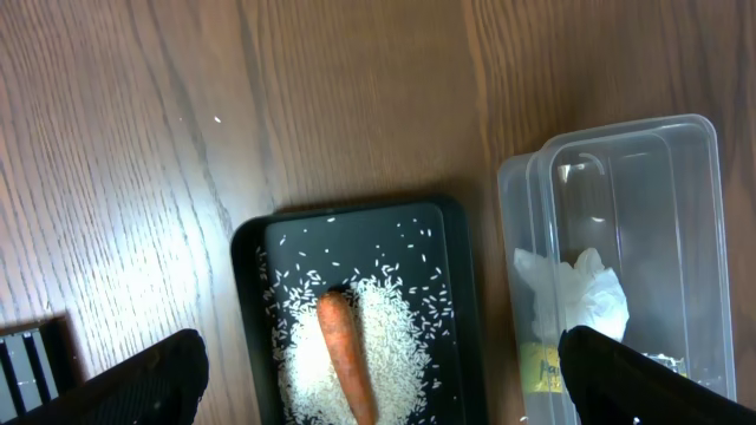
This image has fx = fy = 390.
Along the approach direction, how far is the carrot seen at x=334, y=314 past the fingertips in centimeters? 17.8
How far left or right should I steer the arm to line up with the black tray seen at x=360, y=228 in centimeters? Count left as positive. 1.7
Is the carrot seen at x=334, y=314 rightward of where the gripper currently is? no
